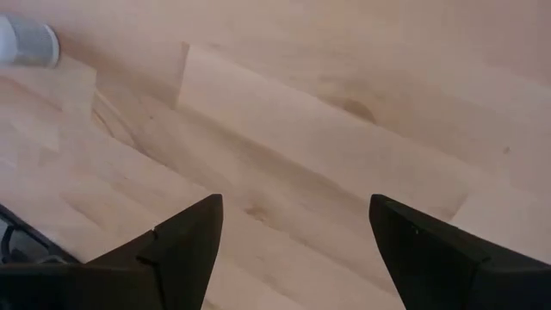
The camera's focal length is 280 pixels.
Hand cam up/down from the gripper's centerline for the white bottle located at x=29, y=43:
Up.
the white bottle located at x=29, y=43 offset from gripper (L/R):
197 millimetres left.
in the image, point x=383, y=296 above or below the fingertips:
Below.
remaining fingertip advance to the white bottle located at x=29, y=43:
132 millimetres.
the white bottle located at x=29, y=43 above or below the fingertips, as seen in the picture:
Above.
